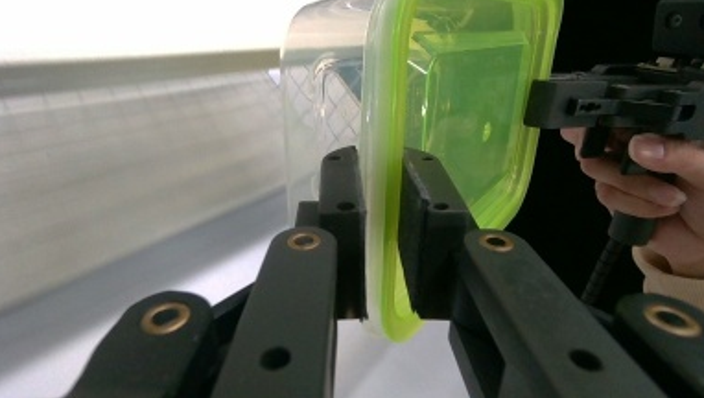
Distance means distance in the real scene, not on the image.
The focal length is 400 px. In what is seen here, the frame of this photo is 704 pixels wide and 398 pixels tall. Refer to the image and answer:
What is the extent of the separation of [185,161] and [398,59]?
0.317 m

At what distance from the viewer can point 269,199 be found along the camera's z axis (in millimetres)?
412

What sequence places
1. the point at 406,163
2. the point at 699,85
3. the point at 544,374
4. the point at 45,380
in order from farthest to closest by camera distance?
1. the point at 45,380
2. the point at 699,85
3. the point at 406,163
4. the point at 544,374

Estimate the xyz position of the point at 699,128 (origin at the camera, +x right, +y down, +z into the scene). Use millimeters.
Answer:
(182, -37, 208)

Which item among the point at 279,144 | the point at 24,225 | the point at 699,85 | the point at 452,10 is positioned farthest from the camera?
the point at 279,144

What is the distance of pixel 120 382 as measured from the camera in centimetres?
4.8

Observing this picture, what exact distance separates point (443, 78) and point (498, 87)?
0.036 m

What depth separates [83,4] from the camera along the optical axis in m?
0.392

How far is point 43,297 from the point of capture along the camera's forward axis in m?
0.261

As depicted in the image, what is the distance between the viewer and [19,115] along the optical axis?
30.3cm

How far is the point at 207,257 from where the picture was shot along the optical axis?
341 mm

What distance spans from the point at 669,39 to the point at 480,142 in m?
0.140

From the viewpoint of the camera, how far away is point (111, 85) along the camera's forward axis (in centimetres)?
36.3

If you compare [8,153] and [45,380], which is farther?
[8,153]

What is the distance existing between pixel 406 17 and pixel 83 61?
1.238 ft

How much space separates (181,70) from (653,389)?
18.09 inches

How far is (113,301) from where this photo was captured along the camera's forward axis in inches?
11.17

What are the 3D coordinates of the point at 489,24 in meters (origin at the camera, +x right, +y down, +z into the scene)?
(0.063, -0.080, 0.182)

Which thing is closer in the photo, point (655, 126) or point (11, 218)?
point (655, 126)

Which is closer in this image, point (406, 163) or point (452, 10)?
point (406, 163)

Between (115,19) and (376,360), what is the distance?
1.419 ft

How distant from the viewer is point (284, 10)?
1.955ft

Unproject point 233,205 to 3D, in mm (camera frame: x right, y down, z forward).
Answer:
(-112, 6, 378)
